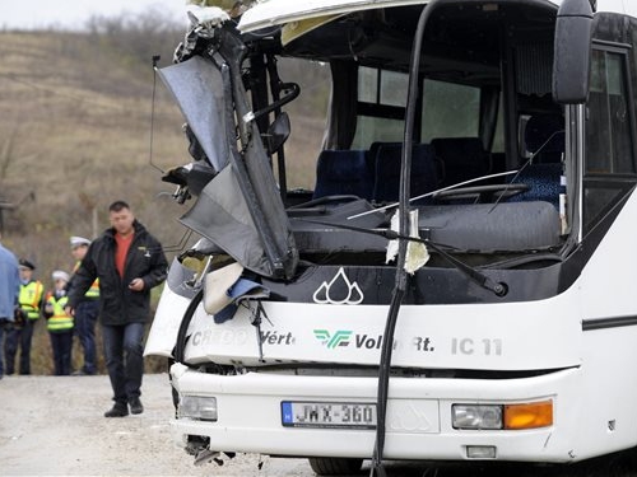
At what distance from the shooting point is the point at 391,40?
9679 millimetres

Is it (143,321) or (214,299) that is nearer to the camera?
(214,299)

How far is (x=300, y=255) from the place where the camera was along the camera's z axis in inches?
329

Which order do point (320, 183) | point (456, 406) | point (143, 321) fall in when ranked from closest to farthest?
point (456, 406) → point (320, 183) → point (143, 321)

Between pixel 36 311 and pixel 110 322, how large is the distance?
11548 millimetres

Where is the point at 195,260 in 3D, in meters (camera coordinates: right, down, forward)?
(-0.71, 0.13, 8.83)

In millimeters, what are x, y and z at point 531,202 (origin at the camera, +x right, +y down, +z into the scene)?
(1125, -188, 8086)

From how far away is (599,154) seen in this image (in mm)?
8475

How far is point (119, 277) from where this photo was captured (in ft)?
46.7

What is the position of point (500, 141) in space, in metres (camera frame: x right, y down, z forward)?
(1.21, -0.64, 10.20)

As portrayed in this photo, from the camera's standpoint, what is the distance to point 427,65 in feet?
33.6

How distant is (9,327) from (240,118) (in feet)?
57.0

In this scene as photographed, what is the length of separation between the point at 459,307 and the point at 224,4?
266cm

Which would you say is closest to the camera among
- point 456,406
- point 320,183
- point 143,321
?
point 456,406

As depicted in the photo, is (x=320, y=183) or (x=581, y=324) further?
(x=320, y=183)

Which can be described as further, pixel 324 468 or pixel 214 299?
pixel 324 468

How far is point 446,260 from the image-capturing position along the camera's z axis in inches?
311

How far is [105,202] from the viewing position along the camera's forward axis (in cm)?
7081

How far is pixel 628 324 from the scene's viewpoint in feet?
27.8

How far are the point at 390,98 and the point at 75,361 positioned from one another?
20909mm

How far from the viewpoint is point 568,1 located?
772 centimetres

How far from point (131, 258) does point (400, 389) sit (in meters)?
6.82

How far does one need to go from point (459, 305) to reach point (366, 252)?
676 millimetres
